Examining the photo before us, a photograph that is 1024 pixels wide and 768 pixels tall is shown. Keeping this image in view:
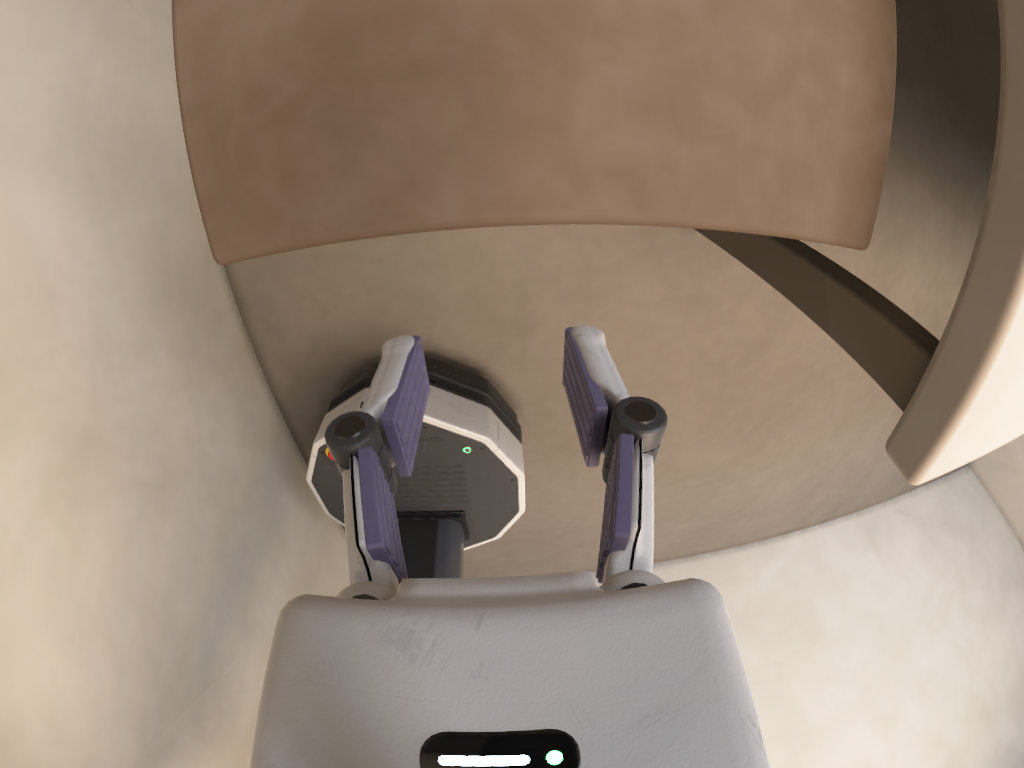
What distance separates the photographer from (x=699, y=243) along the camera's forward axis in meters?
0.853

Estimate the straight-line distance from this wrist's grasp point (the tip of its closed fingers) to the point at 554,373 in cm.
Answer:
93.5

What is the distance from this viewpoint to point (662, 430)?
0.098m

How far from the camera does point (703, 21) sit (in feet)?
0.529

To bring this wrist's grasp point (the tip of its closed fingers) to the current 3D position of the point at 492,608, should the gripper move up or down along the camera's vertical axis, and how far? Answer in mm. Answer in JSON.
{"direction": "down", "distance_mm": 33}

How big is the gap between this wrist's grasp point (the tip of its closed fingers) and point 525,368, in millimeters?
915

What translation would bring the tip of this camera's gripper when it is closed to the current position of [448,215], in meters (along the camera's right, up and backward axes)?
(-0.035, 0.106, -0.105)

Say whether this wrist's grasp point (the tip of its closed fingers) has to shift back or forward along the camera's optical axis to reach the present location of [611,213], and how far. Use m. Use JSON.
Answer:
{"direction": "forward", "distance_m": 0.108}

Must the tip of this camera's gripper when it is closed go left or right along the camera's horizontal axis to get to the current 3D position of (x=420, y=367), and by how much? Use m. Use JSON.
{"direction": "left", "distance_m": 0.025}

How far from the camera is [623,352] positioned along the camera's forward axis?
1033mm

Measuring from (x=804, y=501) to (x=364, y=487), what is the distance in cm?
220.4

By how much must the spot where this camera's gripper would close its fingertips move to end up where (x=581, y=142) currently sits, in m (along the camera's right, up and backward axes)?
(0.048, 0.146, -0.080)

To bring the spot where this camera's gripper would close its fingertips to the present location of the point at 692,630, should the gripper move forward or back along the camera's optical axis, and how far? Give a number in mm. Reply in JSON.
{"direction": "back", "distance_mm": 91}

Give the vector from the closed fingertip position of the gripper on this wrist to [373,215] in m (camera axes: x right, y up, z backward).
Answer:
(-0.084, 0.108, -0.101)

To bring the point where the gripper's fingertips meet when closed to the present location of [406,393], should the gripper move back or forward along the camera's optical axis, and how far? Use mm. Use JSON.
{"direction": "back", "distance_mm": 20}

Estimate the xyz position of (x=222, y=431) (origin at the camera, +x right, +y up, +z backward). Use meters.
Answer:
(-0.700, -0.115, -0.807)

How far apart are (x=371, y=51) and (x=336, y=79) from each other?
2.7cm

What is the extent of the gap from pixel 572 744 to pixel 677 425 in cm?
128.4

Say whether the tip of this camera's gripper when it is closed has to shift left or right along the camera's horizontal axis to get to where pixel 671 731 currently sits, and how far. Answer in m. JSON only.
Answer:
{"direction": "right", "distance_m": 0.025}

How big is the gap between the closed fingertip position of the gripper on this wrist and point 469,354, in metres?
0.888
